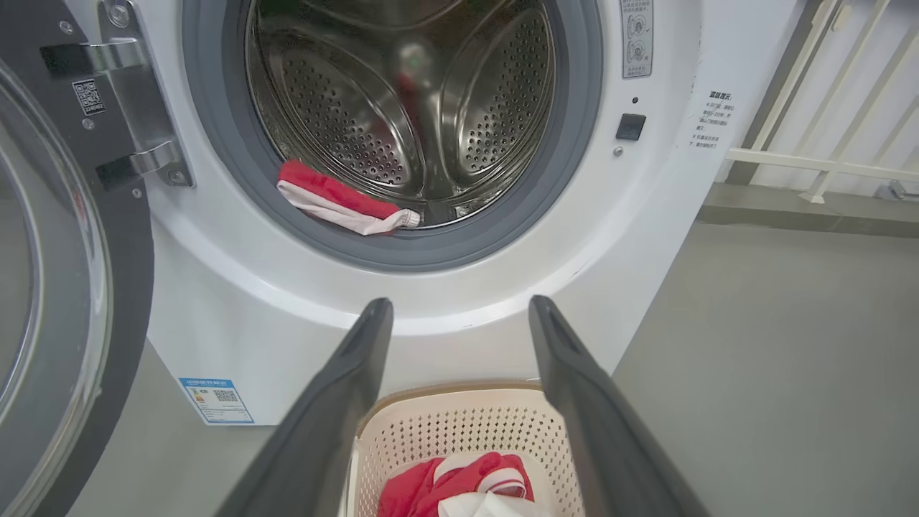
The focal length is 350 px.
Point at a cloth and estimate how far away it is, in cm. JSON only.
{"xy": [314, 191], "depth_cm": 36.8}
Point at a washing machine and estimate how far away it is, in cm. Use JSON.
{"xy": [428, 105], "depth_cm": 57.5}
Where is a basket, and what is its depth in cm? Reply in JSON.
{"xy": [426, 424], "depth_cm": 46.9}
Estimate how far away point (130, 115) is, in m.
0.25
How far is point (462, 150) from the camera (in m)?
0.63
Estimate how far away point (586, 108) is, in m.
0.30
